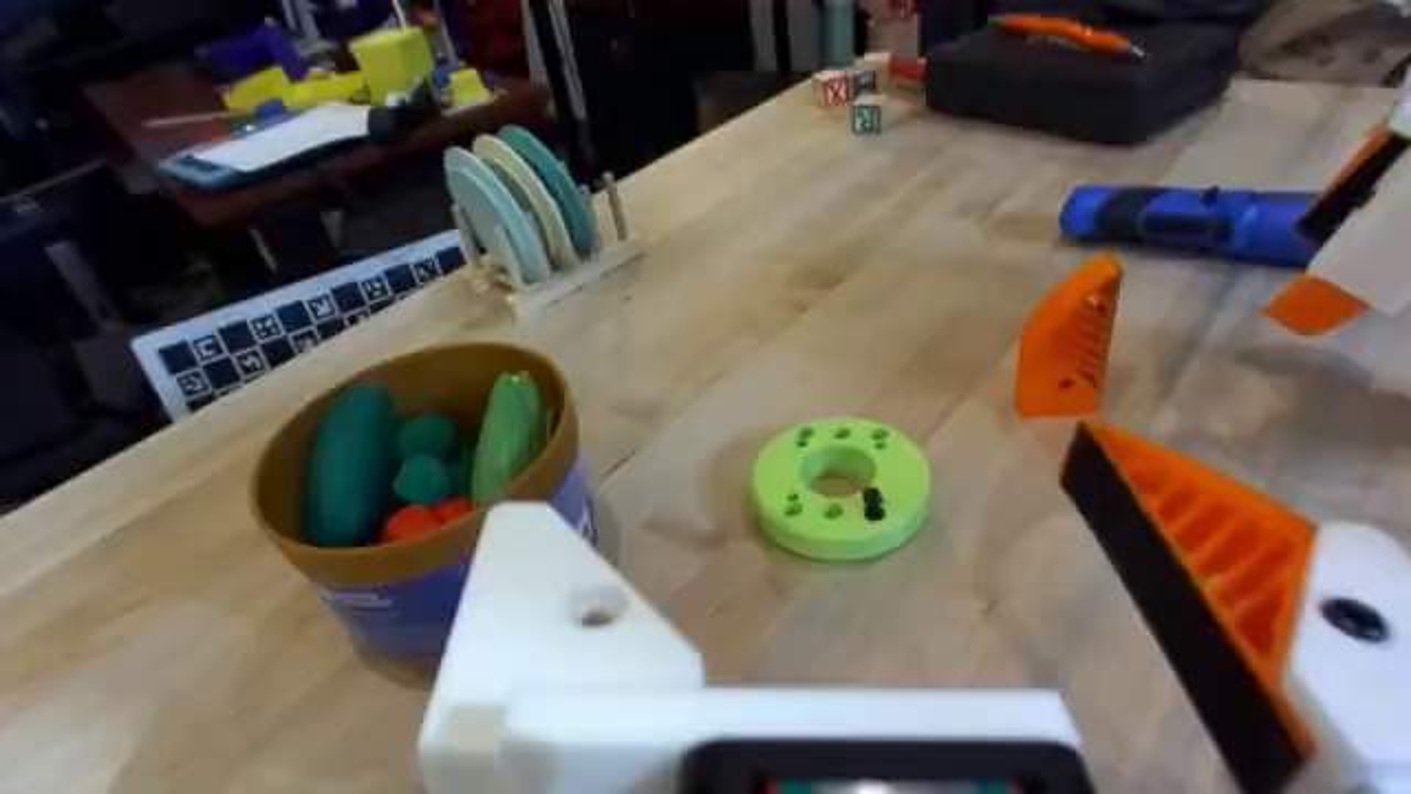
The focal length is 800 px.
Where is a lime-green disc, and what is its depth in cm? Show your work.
Location: (854, 453)
Opposite edges: (752, 488), (929, 488)
Span in the image = 929 - 752 = 177 px
Real span ~ 8.5 cm
Distance = focal length * real span / span in the image = 800 * 8.5 / 177 = 38.4 cm
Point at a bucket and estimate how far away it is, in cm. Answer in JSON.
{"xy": [389, 585], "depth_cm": 30.2}
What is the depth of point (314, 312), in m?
1.550
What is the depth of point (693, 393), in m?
0.506
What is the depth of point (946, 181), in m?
0.700
